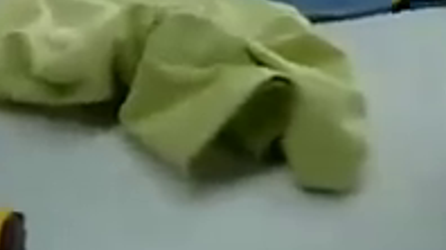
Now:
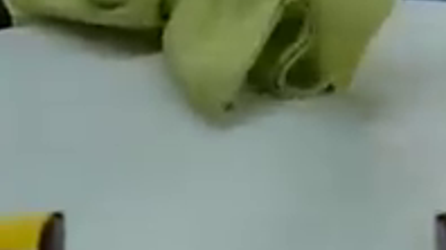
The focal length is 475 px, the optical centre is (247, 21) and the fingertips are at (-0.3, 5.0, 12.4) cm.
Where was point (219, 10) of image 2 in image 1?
[179, 73]
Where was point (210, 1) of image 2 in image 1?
[168, 66]
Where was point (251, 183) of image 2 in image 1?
[230, 243]
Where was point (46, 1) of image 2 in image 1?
[6, 88]
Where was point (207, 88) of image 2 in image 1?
[176, 155]
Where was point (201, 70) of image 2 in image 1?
[169, 139]
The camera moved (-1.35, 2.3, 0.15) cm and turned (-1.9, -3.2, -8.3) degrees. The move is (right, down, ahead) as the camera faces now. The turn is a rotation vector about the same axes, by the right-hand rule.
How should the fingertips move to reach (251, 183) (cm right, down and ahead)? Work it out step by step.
Same point in image 1: (230, 243)
Lens distortion: too large to triangulate
Depth by eye ≈ 21.5 cm
Right of the camera ≈ 0.2 cm
Down from the camera ≈ 7.6 cm
Offset = (right, down, depth) - fingertips = (0.2, 7.6, 21.5) - (-0.3, 5.0, 12.4) = (0.5, 2.6, 9.1) cm
Between the fingers? no
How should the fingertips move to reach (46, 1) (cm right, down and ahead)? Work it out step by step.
Same point in image 1: (6, 88)
Lens distortion: too large to triangulate
Depth by eye ≈ 25.4 cm
Right of the camera ≈ -11.5 cm
Down from the camera ≈ -1.2 cm
Offset = (right, down, depth) - fingertips = (-11.5, -1.2, 25.4) - (-0.3, 5.0, 12.4) = (-11.2, -6.2, 13.0) cm
Between the fingers? no
